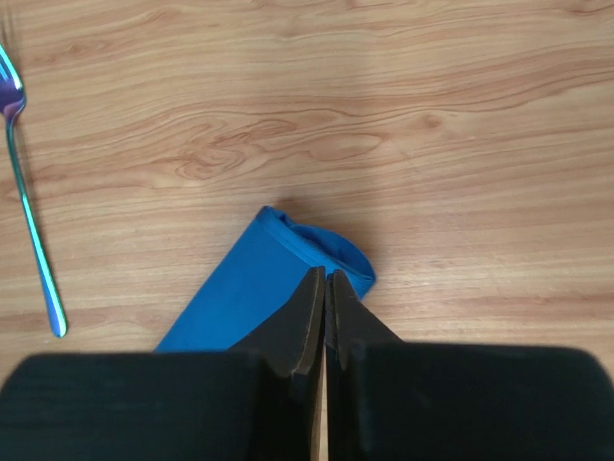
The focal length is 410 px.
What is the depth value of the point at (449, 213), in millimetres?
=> It's 245 millimetres away.
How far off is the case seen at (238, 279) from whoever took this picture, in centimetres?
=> The camera is 24.4 centimetres from the case seen at (238, 279).
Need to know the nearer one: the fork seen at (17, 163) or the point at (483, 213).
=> The point at (483, 213) is closest.
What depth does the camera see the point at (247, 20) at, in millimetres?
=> 247 millimetres.
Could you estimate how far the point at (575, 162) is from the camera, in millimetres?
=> 229 millimetres from the camera.
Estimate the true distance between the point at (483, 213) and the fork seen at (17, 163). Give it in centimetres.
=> It comes to 30.5 centimetres.
